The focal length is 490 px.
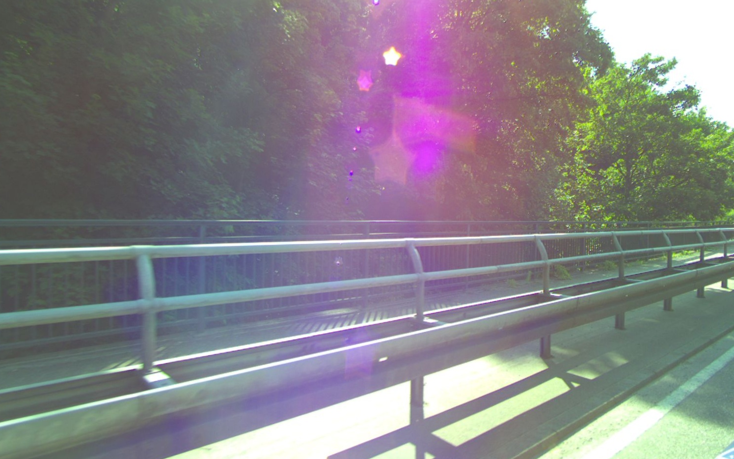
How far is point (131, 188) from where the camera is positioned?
8.32 metres

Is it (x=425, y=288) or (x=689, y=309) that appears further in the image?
(x=425, y=288)

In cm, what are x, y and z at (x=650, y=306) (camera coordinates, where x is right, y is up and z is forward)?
(432, -113, 772)

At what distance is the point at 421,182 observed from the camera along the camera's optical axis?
1512 centimetres

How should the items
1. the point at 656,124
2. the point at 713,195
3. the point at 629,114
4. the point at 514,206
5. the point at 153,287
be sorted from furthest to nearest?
1. the point at 629,114
2. the point at 656,124
3. the point at 713,195
4. the point at 514,206
5. the point at 153,287

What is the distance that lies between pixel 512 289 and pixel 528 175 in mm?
10569

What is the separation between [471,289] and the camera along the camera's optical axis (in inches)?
327

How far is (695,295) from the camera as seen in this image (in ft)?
29.7

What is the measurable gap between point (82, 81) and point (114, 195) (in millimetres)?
2122

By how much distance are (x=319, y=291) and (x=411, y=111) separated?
5.72 m

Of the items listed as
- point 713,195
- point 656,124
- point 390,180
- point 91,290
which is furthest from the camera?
point 656,124

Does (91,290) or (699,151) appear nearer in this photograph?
(91,290)

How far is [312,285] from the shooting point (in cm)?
1319

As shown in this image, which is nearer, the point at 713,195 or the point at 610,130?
the point at 713,195

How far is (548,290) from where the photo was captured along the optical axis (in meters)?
8.74

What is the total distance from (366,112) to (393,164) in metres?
2.17

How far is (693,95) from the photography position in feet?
92.2

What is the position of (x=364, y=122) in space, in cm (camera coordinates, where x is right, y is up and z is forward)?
(-11, 325, 1524)

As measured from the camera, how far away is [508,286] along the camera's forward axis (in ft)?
28.9

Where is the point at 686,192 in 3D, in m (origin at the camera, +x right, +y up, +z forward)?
(16.29, 1.85, 25.82)

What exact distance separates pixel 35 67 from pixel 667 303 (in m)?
10.3

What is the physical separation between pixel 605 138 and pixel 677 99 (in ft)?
17.7

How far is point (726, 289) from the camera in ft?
32.3
